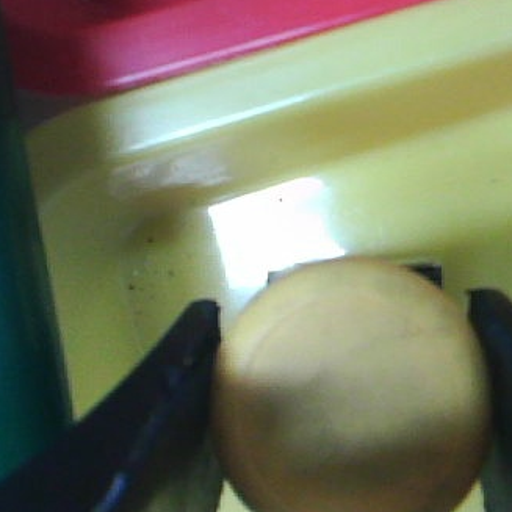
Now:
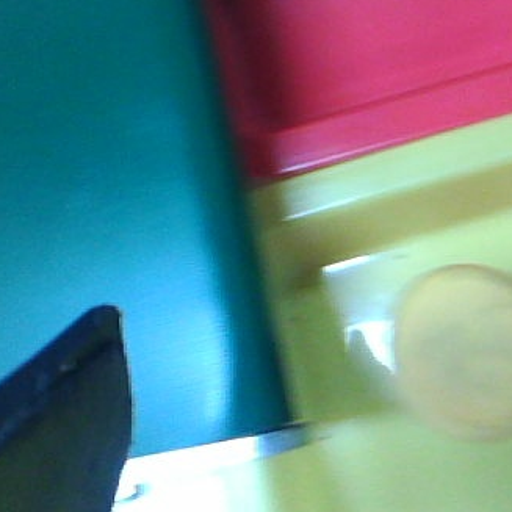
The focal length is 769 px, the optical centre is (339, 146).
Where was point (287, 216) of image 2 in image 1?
[109, 152]
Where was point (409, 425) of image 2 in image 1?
hidden
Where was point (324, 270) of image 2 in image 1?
[183, 214]
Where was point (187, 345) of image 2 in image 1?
out of view
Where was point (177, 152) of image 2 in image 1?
out of view
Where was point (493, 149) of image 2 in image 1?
[407, 54]
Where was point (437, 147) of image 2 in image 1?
[327, 51]
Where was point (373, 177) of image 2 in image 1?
[234, 95]
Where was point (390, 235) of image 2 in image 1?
[270, 170]
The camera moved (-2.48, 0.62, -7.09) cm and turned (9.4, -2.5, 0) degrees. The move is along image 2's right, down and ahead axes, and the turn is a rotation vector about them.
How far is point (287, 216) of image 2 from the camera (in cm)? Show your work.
Match in image 1: (109, 152)
Lens distortion: small
Without the rotation = (109, 152) rotated by (-9.4, 2.5, 0) degrees = (142, 279)
Disparity in x = 142 - 287 = -145 px
Pixels from centre = 142 - 339 = -197 px
Depth = (focal length * move right - pixels from centre * move ahead) / disparity = (769 * (-2.48) - (-197) * (-7.09)) / (-145) = (-1907.12 - 1396.73) / (-145) = -3303.85 / (-145) = 22.8 cm
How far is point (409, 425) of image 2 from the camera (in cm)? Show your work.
Match in image 1: hidden, so can't triangulate
Depth by eye: about 24.0 cm
